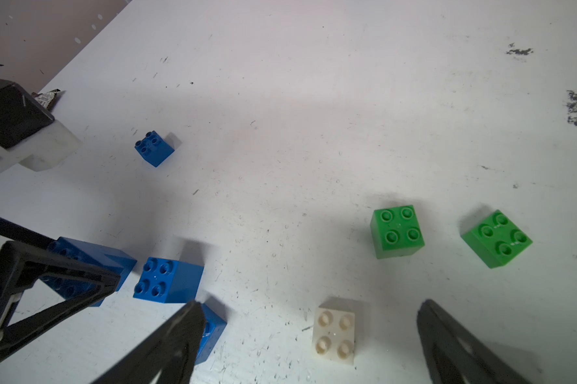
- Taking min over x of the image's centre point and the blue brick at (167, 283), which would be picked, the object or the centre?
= the object
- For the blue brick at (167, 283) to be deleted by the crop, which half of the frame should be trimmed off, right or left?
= left
